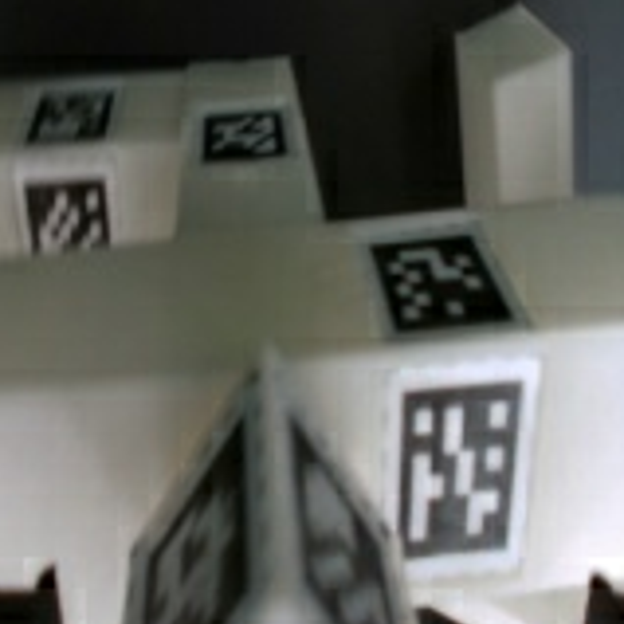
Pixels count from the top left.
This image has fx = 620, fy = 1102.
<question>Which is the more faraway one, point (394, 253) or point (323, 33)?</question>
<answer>point (323, 33)</answer>
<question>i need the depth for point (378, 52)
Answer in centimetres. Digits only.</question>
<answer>18.6</answer>
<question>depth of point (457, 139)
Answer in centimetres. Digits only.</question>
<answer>19.7</answer>
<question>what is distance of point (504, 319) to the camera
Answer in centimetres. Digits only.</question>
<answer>10.0</answer>
